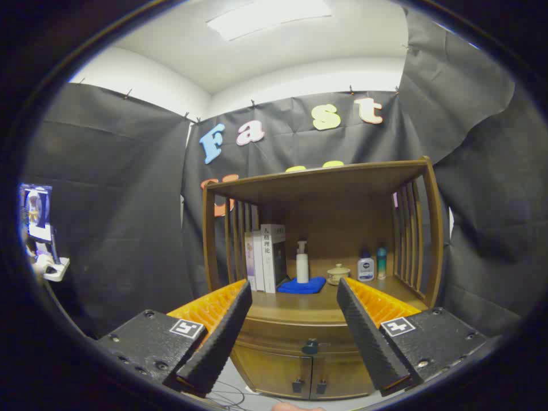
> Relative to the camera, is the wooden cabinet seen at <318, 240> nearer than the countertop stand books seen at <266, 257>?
no
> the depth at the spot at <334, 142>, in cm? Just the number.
115.3
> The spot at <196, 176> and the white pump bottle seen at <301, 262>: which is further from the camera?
spot at <196, 176>
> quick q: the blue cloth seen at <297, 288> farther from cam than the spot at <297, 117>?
no
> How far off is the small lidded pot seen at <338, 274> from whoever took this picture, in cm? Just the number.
60.7
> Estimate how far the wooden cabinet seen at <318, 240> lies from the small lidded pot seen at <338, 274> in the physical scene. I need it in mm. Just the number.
213
